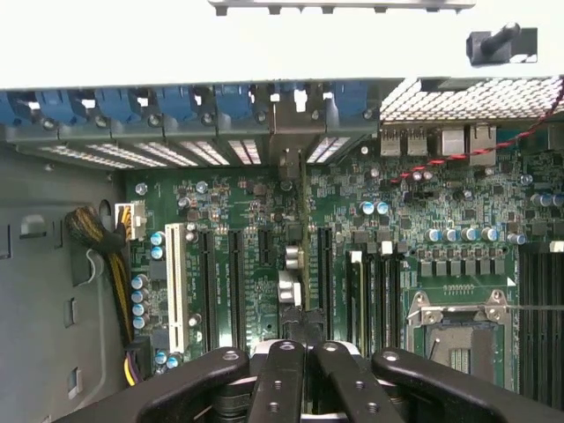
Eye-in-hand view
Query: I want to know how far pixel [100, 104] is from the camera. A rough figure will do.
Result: That's 12 cm.
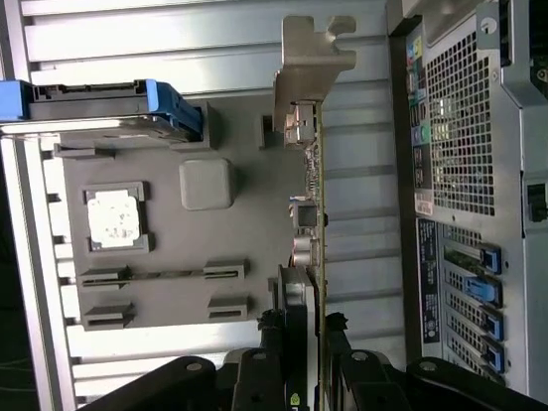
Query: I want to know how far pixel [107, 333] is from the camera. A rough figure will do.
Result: That's 38 cm.
